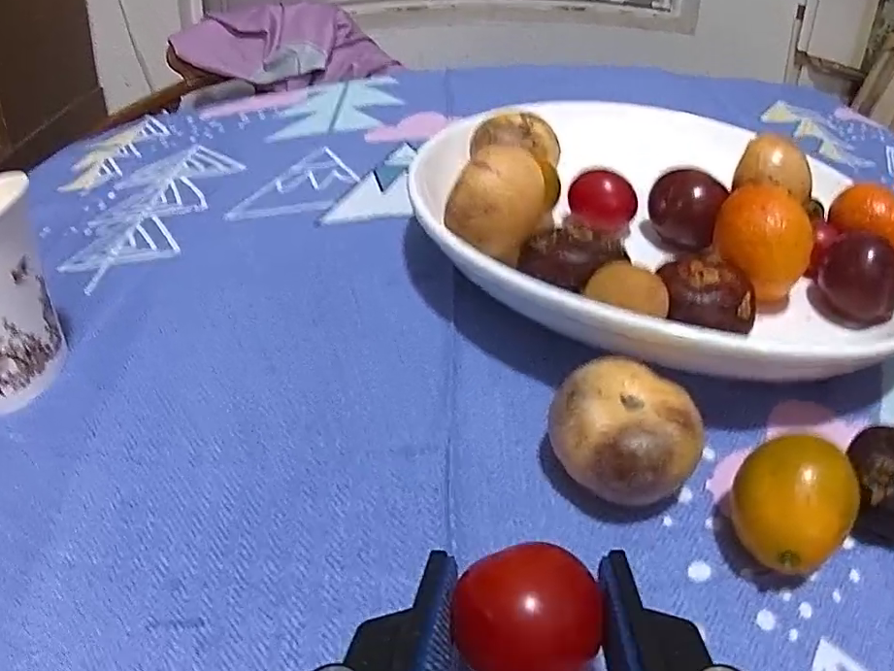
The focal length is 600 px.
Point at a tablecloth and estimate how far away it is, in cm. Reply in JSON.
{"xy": [195, 561], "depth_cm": 14.9}
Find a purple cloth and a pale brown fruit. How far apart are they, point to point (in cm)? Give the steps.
Purple cloth: pixel (278, 42), depth: about 80.4 cm
Pale brown fruit: pixel (624, 430), depth: about 15.4 cm
Offset across the image: about 78.9 cm
Depth offset = 80.4 - 15.4 = 65.0 cm
Straight-line distance = sqrt(offset across the image^2 + depth offset^2) = sqrt(78.9^2 + 65.0^2) = 102.2 cm
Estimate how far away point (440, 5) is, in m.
1.061
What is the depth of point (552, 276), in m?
0.210
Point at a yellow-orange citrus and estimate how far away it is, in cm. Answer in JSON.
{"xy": [794, 500], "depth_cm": 14.0}
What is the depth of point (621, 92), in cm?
46.1
